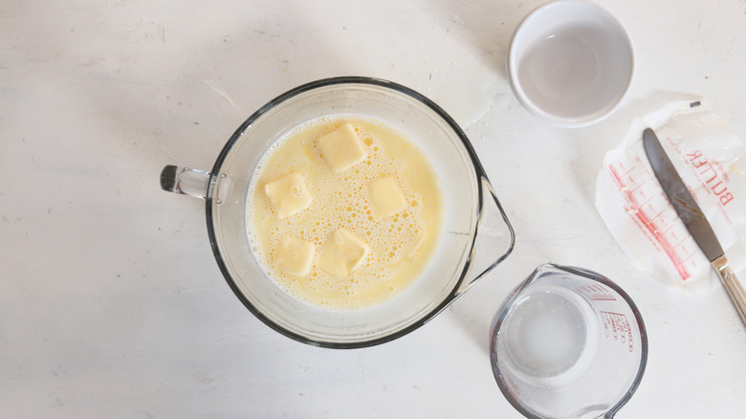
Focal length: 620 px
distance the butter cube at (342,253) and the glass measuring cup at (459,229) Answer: 9.6cm
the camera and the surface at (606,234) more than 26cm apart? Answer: Yes
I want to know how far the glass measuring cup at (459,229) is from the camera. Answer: 49.9cm
